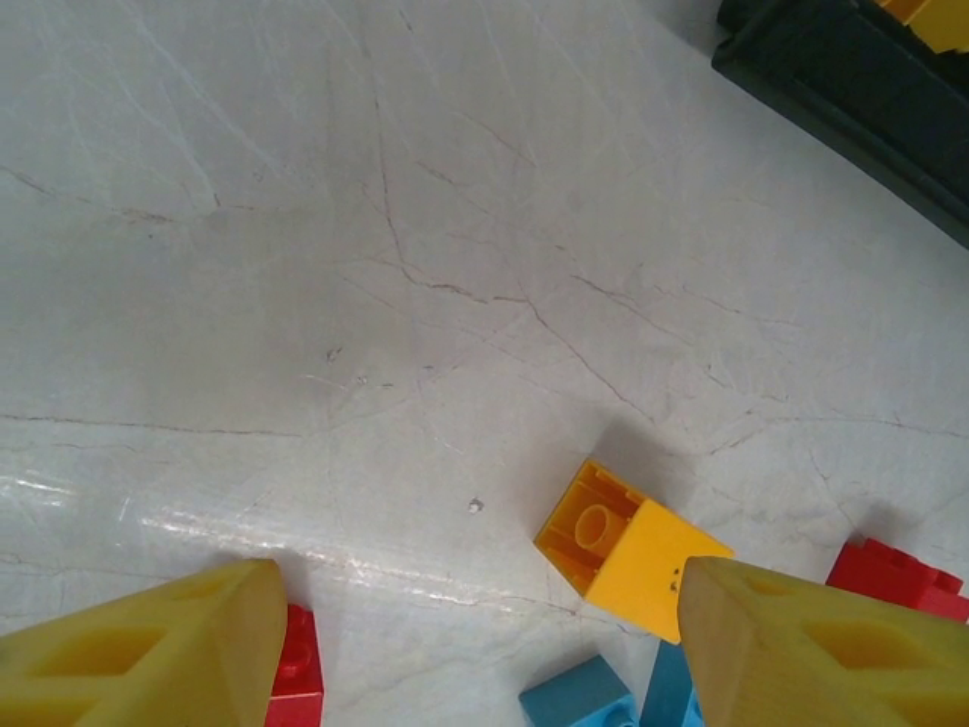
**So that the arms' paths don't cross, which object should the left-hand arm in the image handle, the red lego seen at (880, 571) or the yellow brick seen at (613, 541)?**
the yellow brick

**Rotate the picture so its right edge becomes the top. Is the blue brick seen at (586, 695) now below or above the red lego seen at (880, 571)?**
below

